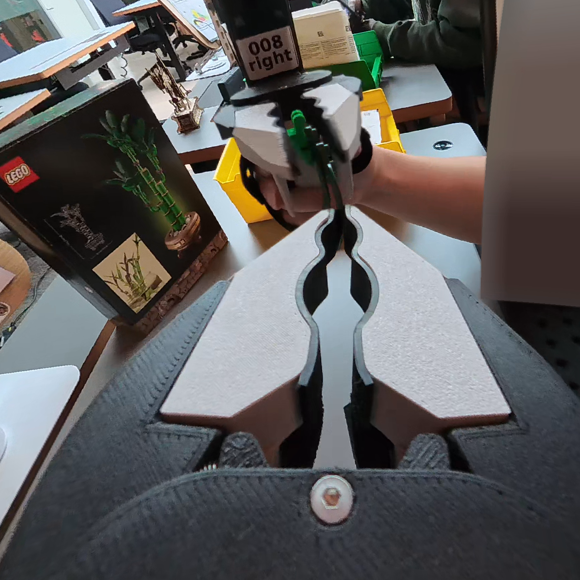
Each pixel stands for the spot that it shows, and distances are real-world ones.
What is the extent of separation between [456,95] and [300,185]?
906 millimetres

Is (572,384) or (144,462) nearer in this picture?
(144,462)

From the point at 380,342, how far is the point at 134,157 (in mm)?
466

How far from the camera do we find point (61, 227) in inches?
16.43

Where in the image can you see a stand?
(2, 267)

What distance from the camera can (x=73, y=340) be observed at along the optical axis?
57.4 cm

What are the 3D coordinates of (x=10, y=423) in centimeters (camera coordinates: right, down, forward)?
(-31.4, 14.5, 50.3)

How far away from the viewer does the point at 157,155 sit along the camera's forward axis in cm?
48.2

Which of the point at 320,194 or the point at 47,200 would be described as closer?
the point at 320,194

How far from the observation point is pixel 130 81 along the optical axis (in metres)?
0.433

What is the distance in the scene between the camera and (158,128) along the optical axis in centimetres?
47.5

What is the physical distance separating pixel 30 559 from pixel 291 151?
0.134 meters

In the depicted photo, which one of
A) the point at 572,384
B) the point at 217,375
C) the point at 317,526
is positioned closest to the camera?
the point at 317,526

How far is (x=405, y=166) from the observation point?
1.052 ft

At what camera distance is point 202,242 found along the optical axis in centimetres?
57.1

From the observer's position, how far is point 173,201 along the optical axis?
515 mm

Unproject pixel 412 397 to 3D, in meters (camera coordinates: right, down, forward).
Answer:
(0.023, 0.019, 0.067)
